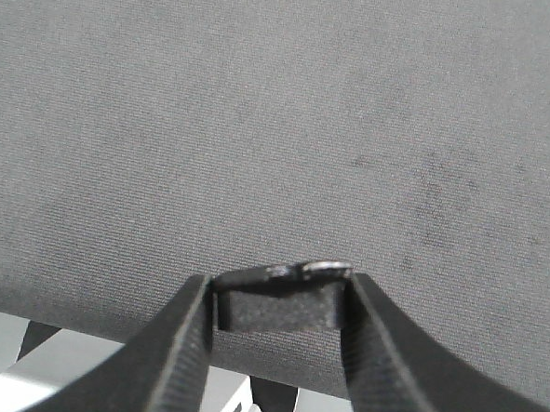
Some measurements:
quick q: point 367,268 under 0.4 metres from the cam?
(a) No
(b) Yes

b

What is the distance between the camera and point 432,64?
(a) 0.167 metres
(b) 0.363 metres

b

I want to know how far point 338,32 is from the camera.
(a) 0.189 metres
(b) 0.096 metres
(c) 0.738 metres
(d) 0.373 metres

d

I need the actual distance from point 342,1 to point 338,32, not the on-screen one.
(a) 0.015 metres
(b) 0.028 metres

b

